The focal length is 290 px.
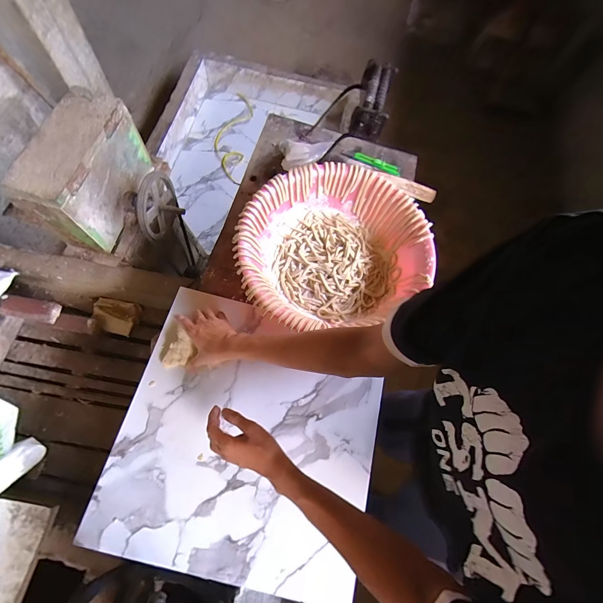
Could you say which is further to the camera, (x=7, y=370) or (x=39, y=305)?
(x=7, y=370)

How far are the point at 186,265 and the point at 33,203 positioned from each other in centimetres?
59.4

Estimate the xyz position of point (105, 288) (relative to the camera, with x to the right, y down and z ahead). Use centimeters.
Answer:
(-61.6, -4.0, 89.7)

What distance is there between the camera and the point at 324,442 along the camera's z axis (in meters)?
0.576

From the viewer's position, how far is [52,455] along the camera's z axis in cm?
84.9

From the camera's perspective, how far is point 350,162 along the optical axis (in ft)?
2.664

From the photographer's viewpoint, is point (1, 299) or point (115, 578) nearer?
point (115, 578)

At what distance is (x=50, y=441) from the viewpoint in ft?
2.834

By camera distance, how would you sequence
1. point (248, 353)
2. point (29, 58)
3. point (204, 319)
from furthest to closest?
point (29, 58) → point (204, 319) → point (248, 353)

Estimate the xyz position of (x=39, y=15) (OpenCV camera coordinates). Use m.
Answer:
(-0.994, -1.086, 1.084)

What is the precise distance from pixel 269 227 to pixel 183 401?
0.427 metres

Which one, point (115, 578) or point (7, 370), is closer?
point (115, 578)

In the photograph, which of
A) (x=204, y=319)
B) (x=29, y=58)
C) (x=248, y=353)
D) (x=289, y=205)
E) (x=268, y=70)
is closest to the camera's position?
(x=248, y=353)

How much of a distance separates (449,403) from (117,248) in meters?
0.943

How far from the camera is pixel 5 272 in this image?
2.667 ft

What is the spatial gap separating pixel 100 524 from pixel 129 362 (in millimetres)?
534

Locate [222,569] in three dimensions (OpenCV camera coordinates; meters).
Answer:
(-0.138, 0.466, 0.497)

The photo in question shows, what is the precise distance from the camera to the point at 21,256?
86.3 centimetres

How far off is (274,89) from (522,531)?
235.5 cm

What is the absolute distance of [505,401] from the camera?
0.266 metres

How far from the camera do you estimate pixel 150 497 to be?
0.521 metres

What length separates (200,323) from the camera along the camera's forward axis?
21.85 inches

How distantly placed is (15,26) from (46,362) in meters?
1.276
